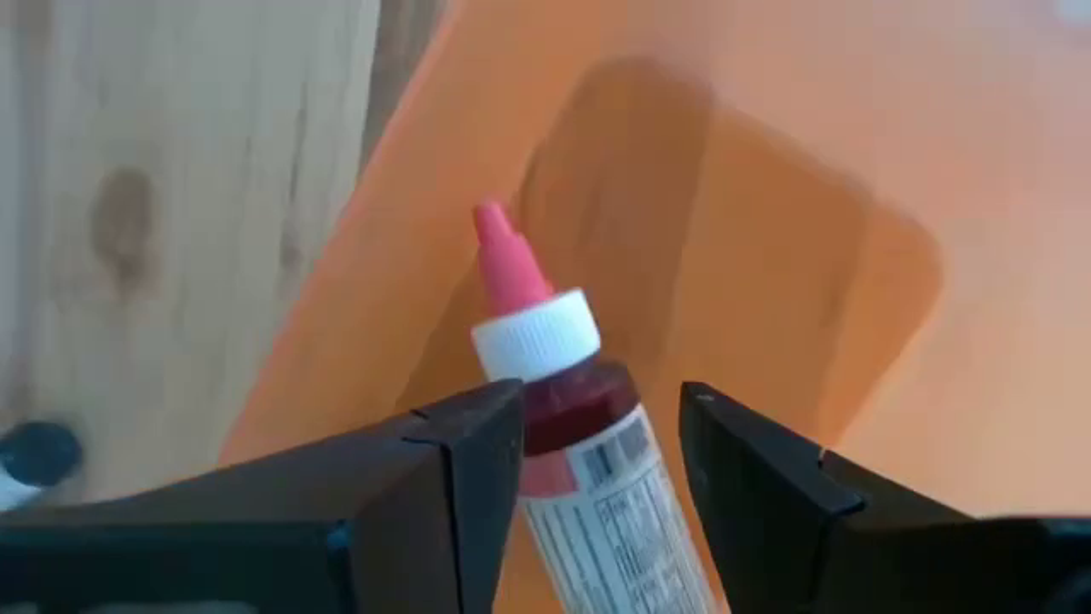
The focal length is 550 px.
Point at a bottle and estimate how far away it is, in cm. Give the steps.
Position in the image: (40, 444)
Opposite edges: (40, 422), (40, 492)
Size in pixels = 492 − 422 = 70 px
Actual size ≈ 1.9 cm
Distance = focal length × actual size ÷ size in pixels = 550 × 1.9 ÷ 70 = 14.9 cm
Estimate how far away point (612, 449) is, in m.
0.107
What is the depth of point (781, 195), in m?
0.134
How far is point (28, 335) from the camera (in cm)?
15.3
